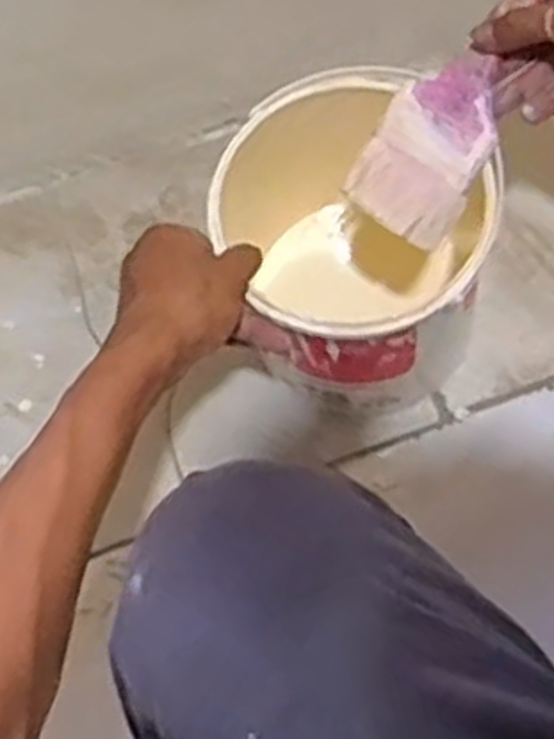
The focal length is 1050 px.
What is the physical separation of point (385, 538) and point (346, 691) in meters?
0.06

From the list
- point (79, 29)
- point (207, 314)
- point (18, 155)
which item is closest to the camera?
point (207, 314)

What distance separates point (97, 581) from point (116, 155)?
1.075ft

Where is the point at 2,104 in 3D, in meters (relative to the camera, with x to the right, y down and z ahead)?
(-0.205, -0.198, 0.781)

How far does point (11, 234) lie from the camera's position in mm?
842

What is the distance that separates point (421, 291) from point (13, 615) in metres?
0.44

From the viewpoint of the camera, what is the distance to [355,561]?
41.2cm

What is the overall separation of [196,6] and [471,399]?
1.156 ft

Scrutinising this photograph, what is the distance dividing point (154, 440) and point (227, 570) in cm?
42.1

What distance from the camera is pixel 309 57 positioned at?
0.81 meters

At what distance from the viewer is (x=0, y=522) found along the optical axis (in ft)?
1.43

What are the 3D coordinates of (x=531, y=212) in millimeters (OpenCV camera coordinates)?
(201, -123, 807)

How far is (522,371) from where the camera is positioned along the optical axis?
77.2cm

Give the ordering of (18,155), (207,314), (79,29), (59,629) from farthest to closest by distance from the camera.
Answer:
(18,155) → (79,29) → (207,314) → (59,629)

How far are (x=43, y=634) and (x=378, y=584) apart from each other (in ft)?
0.42

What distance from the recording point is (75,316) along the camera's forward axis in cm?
81.8

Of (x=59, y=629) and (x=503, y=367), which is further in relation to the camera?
(x=503, y=367)

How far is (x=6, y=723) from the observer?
0.39 metres

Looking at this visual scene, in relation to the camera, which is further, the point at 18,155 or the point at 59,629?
the point at 18,155

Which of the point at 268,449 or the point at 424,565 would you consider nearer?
the point at 424,565

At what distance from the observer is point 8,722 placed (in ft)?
1.29

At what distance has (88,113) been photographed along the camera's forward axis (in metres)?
0.81

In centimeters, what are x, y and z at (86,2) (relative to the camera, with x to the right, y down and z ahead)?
(-13.4, -25.6, 71.7)
